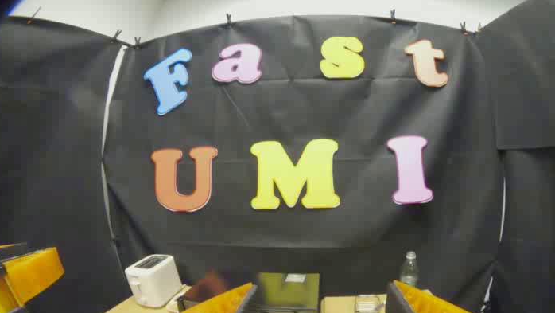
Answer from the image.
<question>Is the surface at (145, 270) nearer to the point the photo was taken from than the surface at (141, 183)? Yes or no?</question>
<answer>yes</answer>
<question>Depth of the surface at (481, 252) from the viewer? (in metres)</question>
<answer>approximately 0.786 m</answer>
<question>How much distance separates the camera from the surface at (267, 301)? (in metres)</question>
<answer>approximately 0.486 m</answer>
